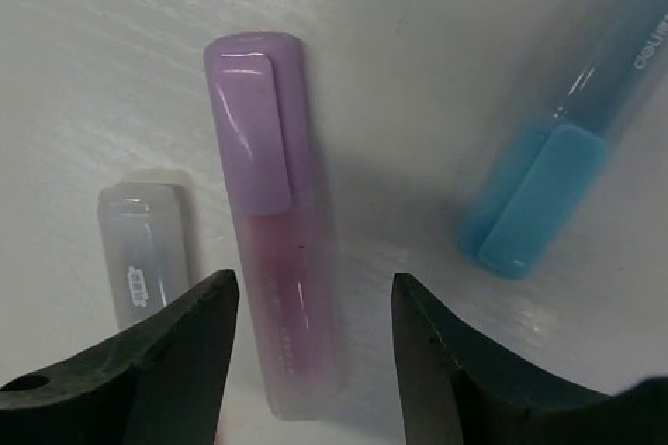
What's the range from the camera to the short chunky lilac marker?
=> In this image, the depth of the short chunky lilac marker is roughly 15.2 centimeters.
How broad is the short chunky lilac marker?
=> Edge to edge, the short chunky lilac marker spans 2.5 centimeters.
